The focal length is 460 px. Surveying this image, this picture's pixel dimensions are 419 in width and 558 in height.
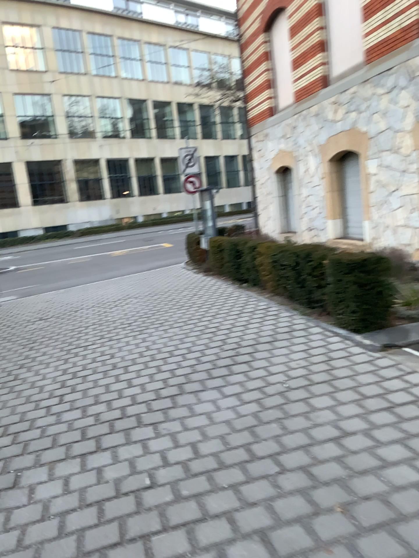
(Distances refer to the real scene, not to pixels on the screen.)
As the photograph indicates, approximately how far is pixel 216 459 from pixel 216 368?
154cm

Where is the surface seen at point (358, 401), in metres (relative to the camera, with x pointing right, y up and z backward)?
(1.04, -0.89, -3.22)

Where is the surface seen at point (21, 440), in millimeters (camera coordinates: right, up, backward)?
(-1333, -1197, -3316)

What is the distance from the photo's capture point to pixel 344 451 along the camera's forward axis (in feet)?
8.59

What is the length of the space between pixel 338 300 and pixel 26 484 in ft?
10.6

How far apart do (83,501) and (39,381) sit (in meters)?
2.19

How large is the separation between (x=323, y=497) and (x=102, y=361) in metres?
3.05

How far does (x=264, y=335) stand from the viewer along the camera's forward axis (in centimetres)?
499

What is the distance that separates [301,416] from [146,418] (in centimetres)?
112

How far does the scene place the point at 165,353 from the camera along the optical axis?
482 centimetres

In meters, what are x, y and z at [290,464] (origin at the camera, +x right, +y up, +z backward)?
(0.45, -1.06, -2.56)

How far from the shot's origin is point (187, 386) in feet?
12.9

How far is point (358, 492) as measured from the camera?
7.34 feet

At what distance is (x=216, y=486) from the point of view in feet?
8.05

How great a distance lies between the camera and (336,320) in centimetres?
488

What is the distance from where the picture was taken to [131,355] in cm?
489

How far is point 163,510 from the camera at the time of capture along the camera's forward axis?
231 centimetres

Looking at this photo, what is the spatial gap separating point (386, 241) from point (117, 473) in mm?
3591
